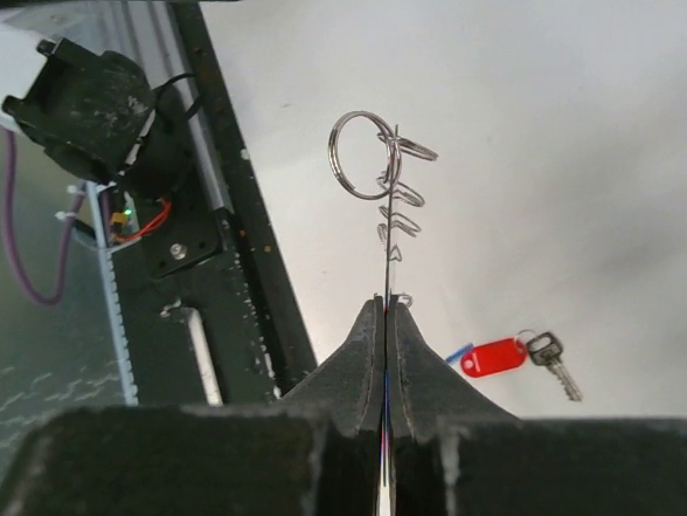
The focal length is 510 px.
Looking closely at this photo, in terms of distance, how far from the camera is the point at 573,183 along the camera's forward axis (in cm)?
38.5

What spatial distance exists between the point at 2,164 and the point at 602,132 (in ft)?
1.957

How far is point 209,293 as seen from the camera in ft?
1.465

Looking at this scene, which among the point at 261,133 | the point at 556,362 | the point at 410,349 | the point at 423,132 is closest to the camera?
the point at 410,349

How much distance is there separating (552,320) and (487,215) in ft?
0.315

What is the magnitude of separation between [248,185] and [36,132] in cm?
17.1

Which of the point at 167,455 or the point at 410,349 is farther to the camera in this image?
the point at 410,349

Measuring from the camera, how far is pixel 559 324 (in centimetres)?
35.7

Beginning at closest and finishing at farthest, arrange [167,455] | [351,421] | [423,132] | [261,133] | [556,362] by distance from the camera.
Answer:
[167,455] → [351,421] → [556,362] → [423,132] → [261,133]

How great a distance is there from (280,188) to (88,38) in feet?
1.069

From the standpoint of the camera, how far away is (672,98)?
38.1 cm

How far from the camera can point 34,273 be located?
506mm

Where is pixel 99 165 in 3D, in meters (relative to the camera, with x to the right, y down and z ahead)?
(-0.176, -0.067, 0.382)

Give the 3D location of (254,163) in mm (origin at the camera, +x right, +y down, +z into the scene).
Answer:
(-82, -88, 479)

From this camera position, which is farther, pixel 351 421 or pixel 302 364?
pixel 302 364

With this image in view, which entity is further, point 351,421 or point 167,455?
point 351,421

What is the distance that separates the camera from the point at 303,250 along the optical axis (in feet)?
1.431

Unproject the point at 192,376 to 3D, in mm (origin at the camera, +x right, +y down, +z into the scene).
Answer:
(-123, 97, 426)

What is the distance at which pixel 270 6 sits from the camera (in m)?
0.534

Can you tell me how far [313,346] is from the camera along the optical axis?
16.13 inches

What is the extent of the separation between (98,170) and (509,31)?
0.364 m

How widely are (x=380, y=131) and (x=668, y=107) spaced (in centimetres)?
23.8

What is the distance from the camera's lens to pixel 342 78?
47.8cm
